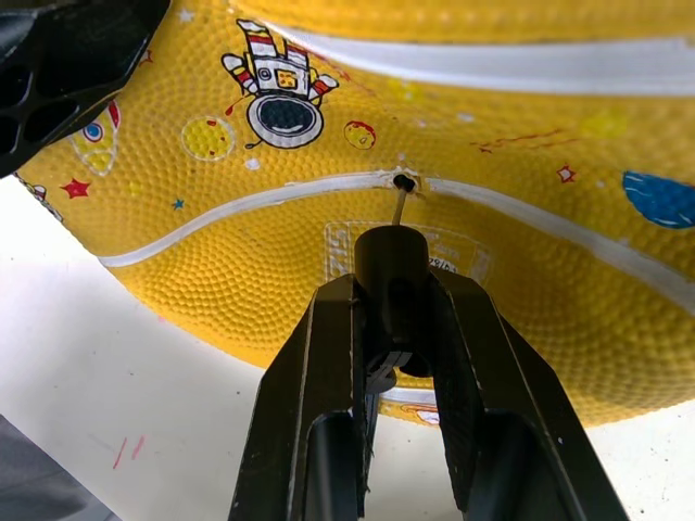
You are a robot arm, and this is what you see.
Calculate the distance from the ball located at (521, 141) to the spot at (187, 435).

0.242 m

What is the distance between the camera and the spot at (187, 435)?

0.244 m

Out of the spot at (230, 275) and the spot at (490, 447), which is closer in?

the spot at (490, 447)

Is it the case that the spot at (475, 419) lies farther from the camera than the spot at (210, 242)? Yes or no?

no

